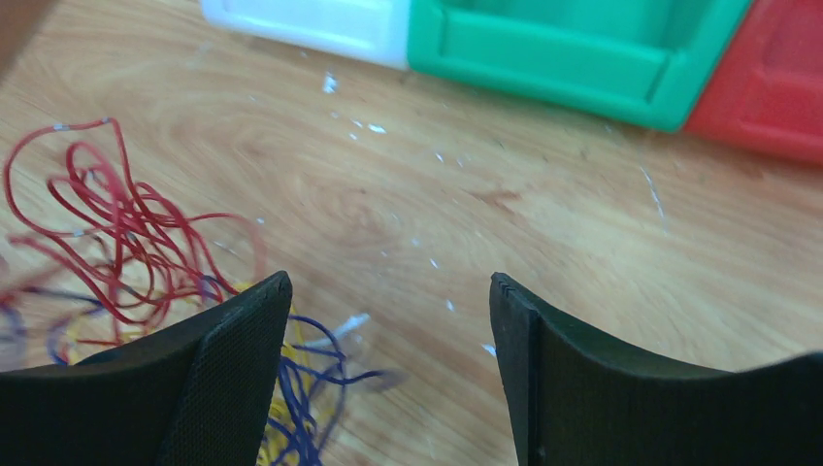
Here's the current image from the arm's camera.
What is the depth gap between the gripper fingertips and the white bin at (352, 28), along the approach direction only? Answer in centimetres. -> 12.1
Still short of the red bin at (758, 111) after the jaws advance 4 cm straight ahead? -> Yes.
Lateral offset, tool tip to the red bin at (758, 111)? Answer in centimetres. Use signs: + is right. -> +13.7
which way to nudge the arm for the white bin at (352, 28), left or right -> left
